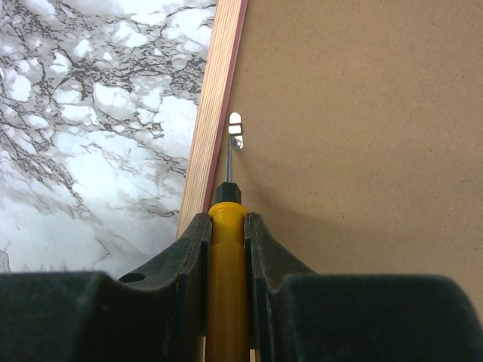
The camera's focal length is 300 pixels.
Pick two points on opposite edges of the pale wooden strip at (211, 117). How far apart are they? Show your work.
Actual span: about 1.7 cm
Opposite edges: (197, 115), (223, 120)
Span in the image = sqrt((223 - 197)^2 + (120 - 115)^2) = 26 px
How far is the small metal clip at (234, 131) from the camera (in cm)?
19.2
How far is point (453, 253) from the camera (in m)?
0.162
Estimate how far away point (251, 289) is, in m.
0.107
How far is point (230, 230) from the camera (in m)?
0.129
